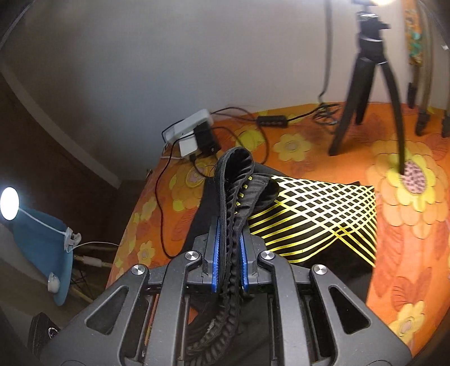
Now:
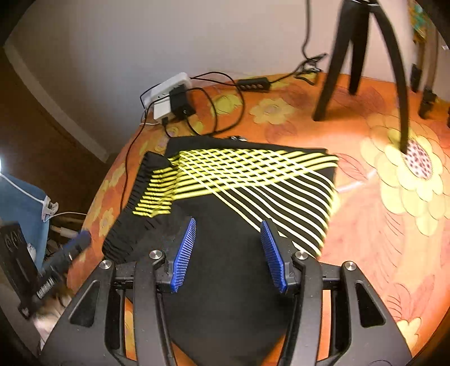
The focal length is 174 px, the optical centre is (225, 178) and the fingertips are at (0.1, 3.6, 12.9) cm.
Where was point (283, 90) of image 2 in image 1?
[299, 125]
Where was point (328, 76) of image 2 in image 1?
[341, 121]
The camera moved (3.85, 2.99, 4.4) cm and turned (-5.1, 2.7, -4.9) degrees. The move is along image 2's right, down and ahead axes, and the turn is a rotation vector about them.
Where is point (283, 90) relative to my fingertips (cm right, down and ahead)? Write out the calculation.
Same point in image 1: (299, 125)
Lens distortion: too large to triangulate
Estimated depth ≈ 24.7 cm
Right of the camera ≈ 9.4 cm
Down from the camera ≈ -14.4 cm
Offset = (right, down, depth) − fingertips = (9.4, -14.4, 24.7) − (0.1, 3.6, 12.9) = (9.3, -18.0, 11.8) cm
Between the fingers? no
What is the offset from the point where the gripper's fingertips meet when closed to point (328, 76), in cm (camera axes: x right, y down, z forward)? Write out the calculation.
Same point in image 1: (341, 121)
Lens distortion: too large to triangulate
Estimated depth ≈ 13.3 cm
Right of the camera ≈ 10.6 cm
Down from the camera ≈ -10.5 cm
Offset = (right, down, depth) − fingertips = (10.6, -10.5, 13.3) − (0.1, 3.6, 12.9) = (10.5, -14.1, 0.4) cm
Between the fingers? no
